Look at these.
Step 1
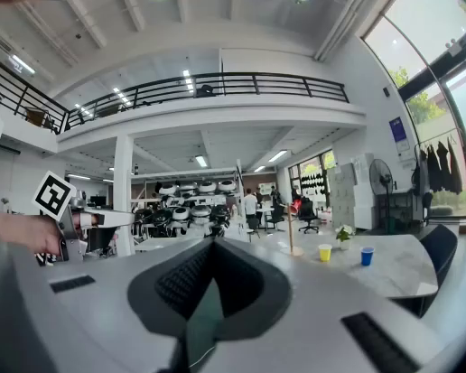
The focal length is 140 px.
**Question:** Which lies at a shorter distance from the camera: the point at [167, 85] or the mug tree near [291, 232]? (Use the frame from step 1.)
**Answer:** The mug tree near [291, 232].

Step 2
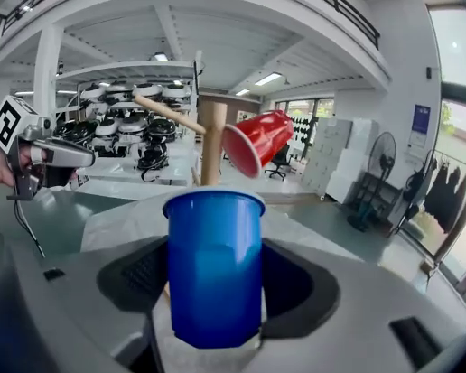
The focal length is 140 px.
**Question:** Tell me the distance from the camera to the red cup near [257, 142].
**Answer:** 0.4 ft.

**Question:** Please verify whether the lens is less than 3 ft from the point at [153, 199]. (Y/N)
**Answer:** Y.

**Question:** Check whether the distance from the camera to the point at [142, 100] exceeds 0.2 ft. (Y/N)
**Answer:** Y.

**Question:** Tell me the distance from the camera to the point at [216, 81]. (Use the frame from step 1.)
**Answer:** 7.7 ft.

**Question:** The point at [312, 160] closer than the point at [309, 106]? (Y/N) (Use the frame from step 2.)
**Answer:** Y.

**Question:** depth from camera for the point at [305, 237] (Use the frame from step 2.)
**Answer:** 1.5 ft.

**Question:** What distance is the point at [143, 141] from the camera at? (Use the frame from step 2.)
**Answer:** 4.0 ft.

